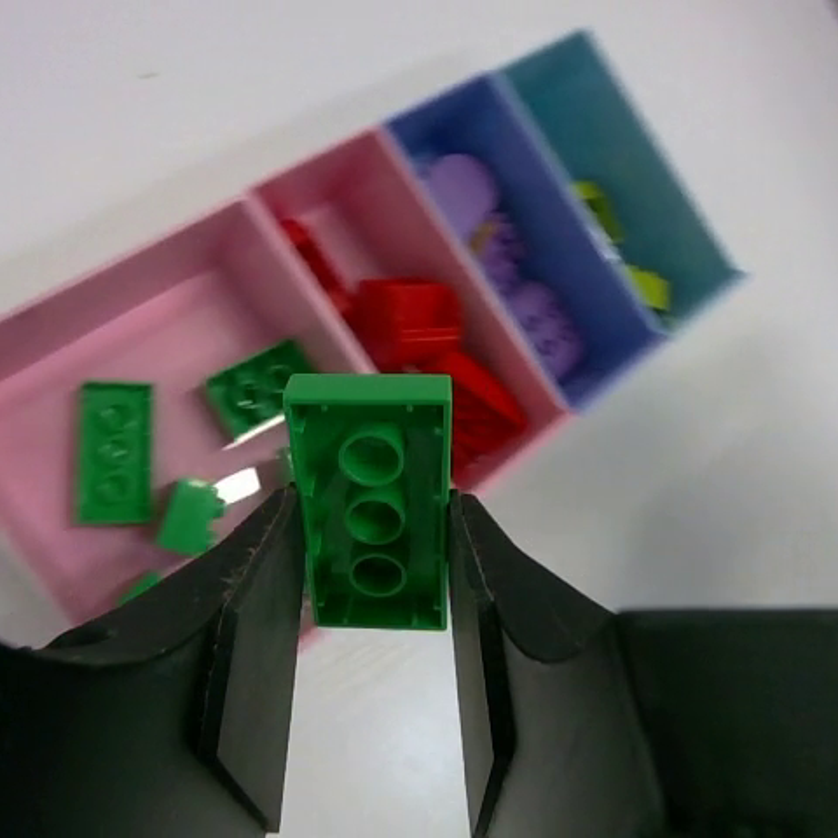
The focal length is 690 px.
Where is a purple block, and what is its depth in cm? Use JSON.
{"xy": [535, 304], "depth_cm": 38.9}
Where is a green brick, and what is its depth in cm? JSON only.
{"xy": [369, 435], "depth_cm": 13.1}
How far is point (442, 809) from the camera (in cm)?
34.2
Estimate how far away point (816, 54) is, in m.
0.561
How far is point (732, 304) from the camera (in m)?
0.474
